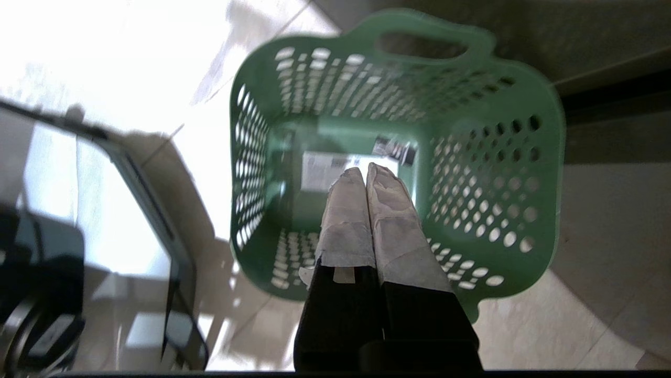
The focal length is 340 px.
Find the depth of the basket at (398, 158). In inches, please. 27.5
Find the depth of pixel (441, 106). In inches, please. 22.2
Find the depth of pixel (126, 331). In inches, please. 15.1
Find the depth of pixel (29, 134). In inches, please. 13.9
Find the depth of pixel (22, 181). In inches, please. 13.8
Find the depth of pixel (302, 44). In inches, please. 14.0
